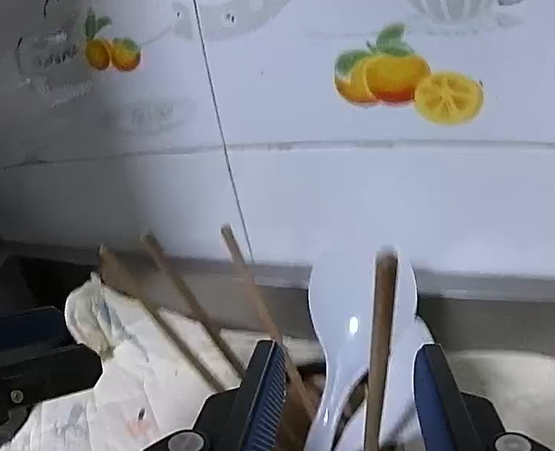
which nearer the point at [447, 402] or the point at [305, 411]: The point at [447, 402].
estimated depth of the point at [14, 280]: 46.0 cm.
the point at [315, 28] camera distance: 29.6 cm.
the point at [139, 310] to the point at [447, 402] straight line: 43.5 cm.
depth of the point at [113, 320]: 49.8 cm.
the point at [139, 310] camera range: 48.0 cm.
